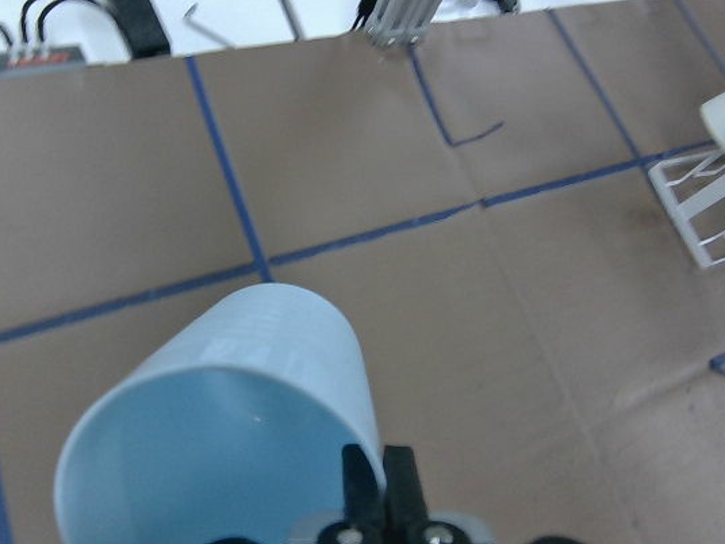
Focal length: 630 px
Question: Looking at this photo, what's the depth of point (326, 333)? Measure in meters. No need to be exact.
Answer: about 0.18 meters

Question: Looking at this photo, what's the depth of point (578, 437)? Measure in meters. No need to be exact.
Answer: about 0.62 meters

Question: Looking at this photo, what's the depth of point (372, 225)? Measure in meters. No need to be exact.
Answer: about 0.66 meters

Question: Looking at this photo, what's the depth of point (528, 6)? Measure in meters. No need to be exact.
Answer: about 1.07 meters

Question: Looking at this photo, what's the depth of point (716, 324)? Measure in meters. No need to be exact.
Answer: about 0.75 meters

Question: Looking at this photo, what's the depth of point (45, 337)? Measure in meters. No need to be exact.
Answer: about 0.51 meters

